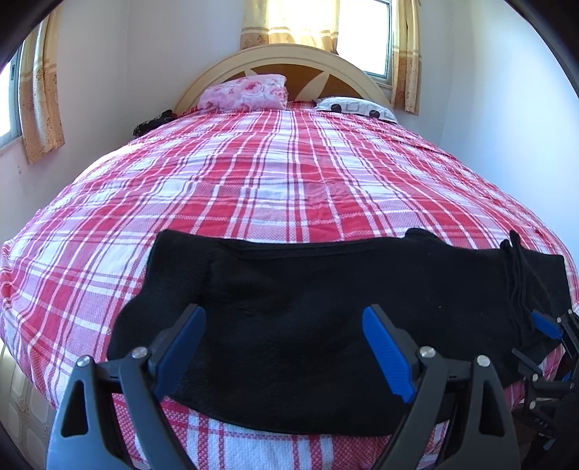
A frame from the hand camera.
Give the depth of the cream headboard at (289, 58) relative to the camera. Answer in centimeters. 121.3
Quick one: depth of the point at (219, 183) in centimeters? 33.1
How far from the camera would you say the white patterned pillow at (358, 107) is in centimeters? 118.2
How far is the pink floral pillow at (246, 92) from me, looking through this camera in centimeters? 103.9
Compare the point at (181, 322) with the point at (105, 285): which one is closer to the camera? point at (181, 322)
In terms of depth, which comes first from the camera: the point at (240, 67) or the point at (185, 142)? point at (185, 142)
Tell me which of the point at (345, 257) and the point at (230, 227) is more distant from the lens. point at (230, 227)
